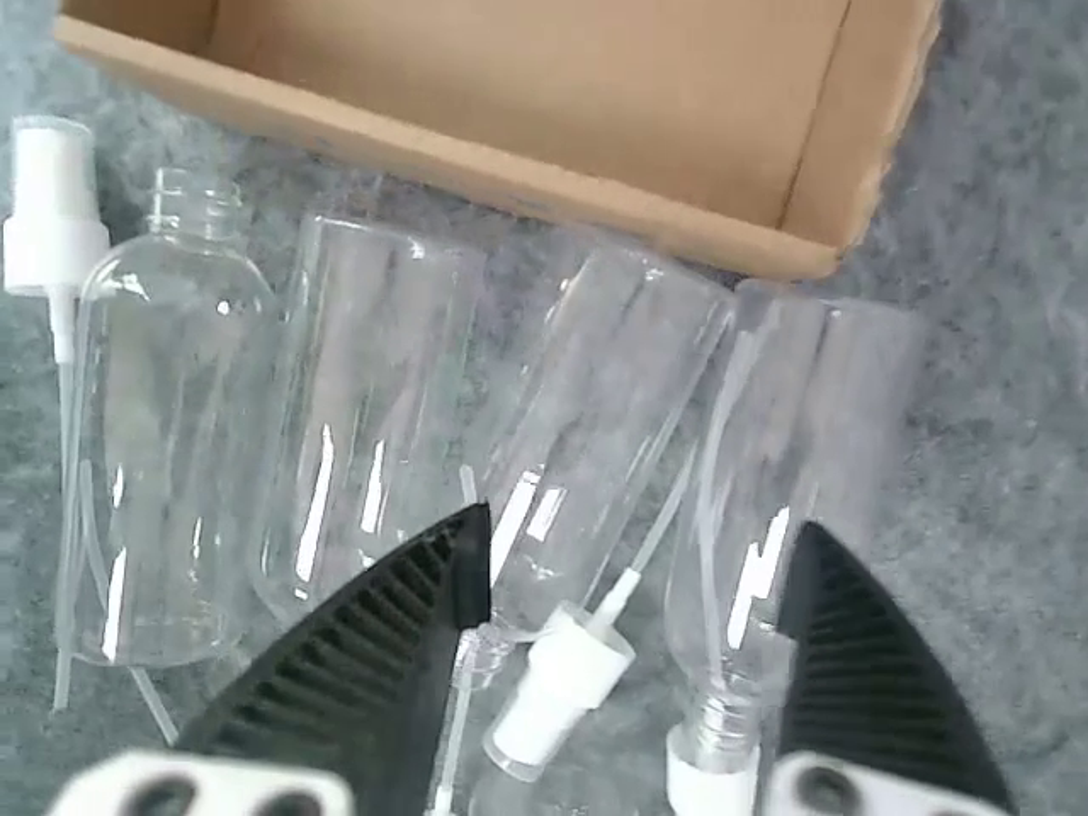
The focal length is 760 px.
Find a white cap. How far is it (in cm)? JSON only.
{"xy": [575, 663], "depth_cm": 18.8}
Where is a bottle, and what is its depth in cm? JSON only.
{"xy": [179, 315], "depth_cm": 20.2}
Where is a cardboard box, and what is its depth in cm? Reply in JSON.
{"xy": [716, 128], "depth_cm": 19.2}
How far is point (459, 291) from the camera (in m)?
0.200
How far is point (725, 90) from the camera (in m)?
0.191
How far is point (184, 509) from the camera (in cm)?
21.0
